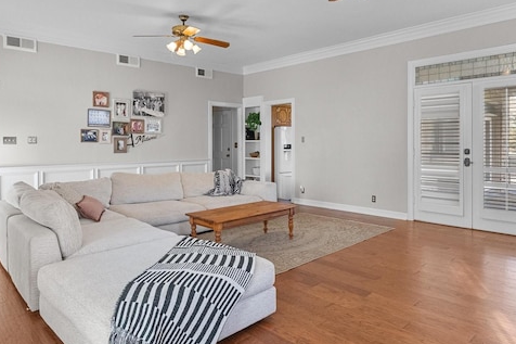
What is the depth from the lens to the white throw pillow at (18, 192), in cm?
368.0
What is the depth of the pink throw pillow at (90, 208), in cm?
392.0
